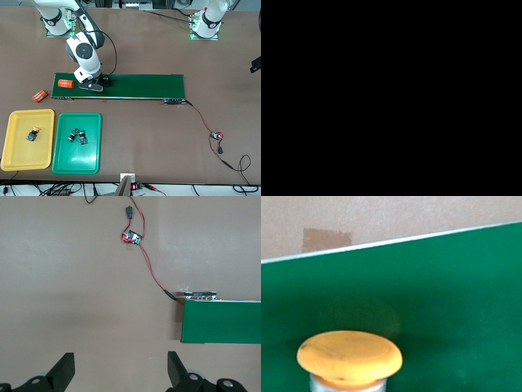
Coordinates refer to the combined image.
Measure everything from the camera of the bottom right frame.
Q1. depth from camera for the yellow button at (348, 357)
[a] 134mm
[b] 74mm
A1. a

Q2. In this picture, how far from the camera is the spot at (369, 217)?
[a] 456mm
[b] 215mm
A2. b

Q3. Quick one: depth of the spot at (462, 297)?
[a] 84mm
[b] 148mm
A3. b

